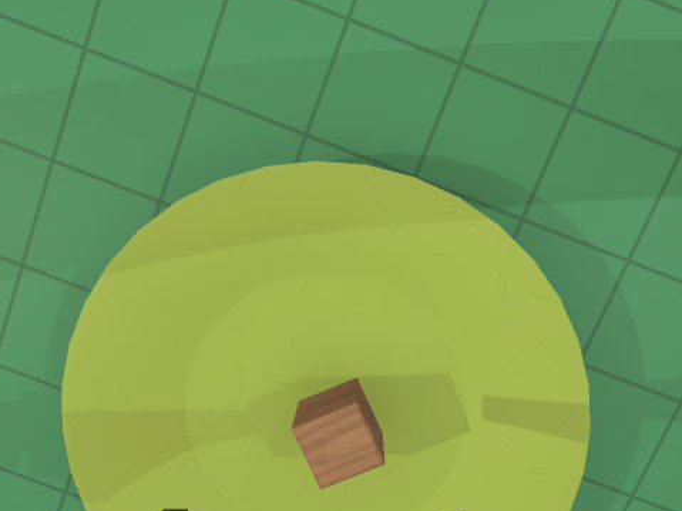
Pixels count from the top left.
The picture puts the cube seen at (339, 433) at a depth of 19.9 cm.
Straight-line distance, the spot at (124, 363) to the spot at (479, 103): 17.4 cm.
The spot at (332, 47) has a depth from the camera of 20.8 cm.
The estimated depth of the spot at (14, 281) from the camera is 22.6 cm.
The distance from the camera to the plate seen at (305, 323) is 22.1 cm.
The spot at (605, 86) lies at roughly 20.6 cm from the camera.
The spot at (460, 449) appears at a camera distance of 22.6 cm.
